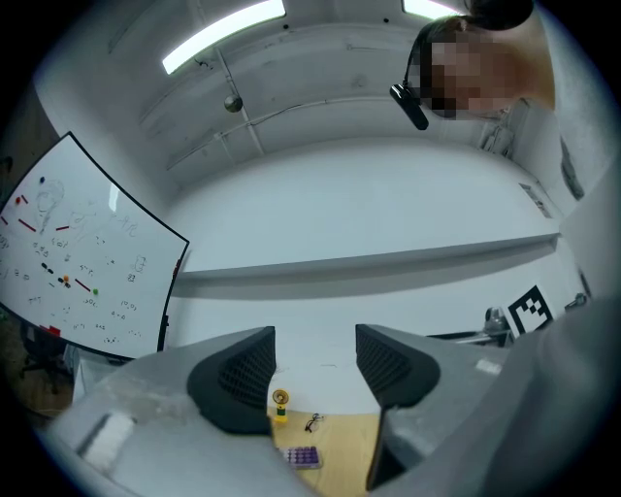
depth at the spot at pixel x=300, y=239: 0.788 m
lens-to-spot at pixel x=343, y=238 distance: 0.737 m
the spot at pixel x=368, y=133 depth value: 1.360 m
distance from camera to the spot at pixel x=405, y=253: 0.660 m
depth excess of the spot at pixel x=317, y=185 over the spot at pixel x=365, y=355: 0.931 m
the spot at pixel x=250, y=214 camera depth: 0.996 m
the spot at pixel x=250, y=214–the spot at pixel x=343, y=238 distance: 0.695 m
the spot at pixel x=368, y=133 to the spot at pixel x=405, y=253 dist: 1.545 m
